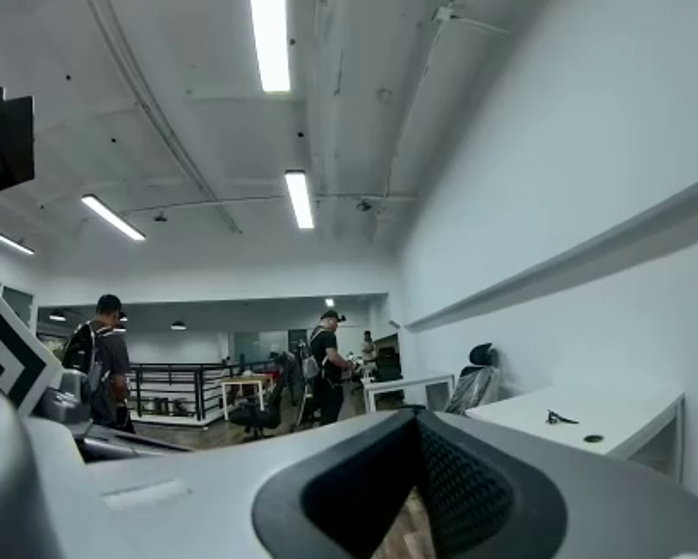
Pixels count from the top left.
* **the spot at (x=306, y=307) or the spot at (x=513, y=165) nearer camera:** The spot at (x=513, y=165)
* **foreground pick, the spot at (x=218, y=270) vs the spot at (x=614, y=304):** The spot at (x=614, y=304)
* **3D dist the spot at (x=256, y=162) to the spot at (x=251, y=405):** 297 cm
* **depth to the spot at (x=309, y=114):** 225 cm
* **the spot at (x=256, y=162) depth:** 326 cm
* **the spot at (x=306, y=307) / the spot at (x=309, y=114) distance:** 461 cm
